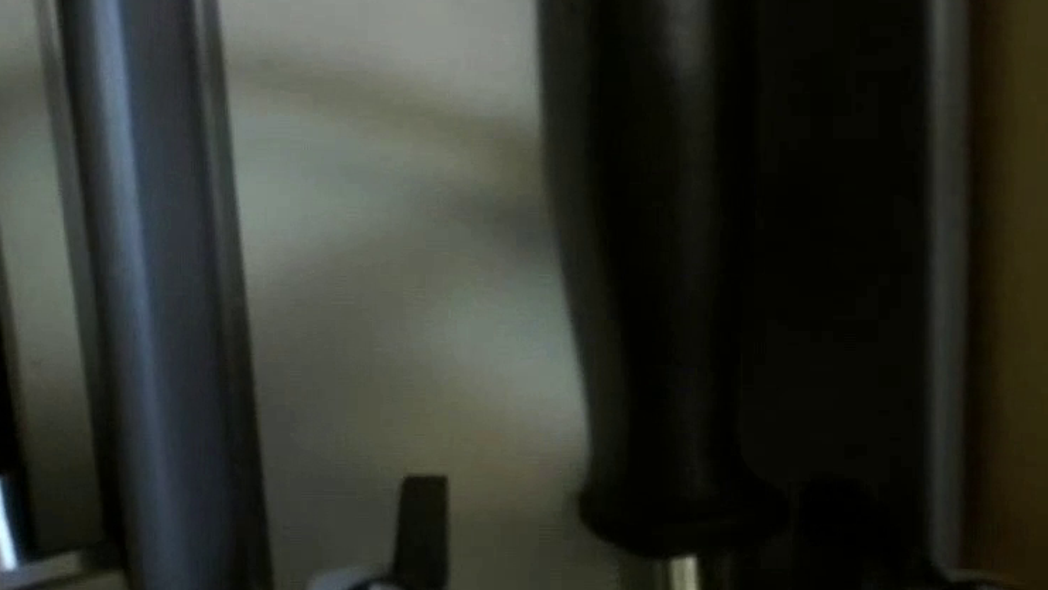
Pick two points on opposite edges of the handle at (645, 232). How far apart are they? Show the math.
True span: about 3.3 cm
Opposite edges: (559, 237), (751, 226)
Span in pixels = sqrt((751 - 559)^2 + (237 - 226)^2) = 192 px
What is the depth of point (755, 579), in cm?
18.1
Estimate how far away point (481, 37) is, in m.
0.171
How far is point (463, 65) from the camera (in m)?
0.172
